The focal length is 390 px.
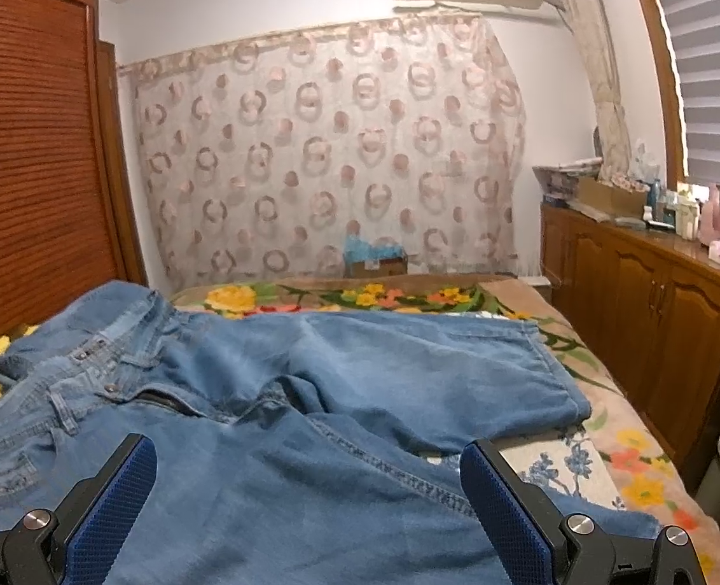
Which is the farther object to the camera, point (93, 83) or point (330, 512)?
point (93, 83)

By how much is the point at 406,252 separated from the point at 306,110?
38.79 inches

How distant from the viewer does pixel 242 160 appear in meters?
2.108

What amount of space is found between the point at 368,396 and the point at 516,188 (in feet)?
7.001

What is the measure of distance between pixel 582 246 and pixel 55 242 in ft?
7.130

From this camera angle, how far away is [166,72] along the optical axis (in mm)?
1923

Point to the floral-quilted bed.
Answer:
(636, 454)

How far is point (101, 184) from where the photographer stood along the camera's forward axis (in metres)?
1.203

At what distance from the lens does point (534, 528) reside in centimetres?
6.7

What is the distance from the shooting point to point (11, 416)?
26.4cm

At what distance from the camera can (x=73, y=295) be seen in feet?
3.414

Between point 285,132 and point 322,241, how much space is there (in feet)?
2.184

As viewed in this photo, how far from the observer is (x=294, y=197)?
2175 millimetres

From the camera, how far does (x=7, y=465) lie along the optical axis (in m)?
0.228

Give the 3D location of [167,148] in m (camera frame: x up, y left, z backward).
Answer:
(0.910, 1.133, -2.072)

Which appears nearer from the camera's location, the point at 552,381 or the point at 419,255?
the point at 552,381

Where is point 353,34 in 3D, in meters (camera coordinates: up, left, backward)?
(1.458, -0.018, -1.876)

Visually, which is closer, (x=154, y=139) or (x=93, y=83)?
(x=93, y=83)
